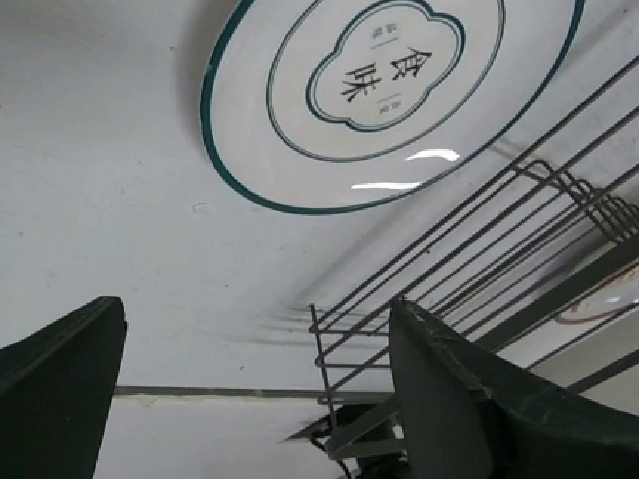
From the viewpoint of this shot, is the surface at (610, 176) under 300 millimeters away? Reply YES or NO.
NO

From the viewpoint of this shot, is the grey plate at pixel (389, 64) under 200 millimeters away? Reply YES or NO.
NO

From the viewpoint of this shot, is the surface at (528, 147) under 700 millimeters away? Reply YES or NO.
YES

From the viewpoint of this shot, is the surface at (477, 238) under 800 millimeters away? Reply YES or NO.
YES

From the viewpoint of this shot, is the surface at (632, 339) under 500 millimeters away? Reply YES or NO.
NO

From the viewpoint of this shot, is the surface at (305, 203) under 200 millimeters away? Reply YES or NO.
NO

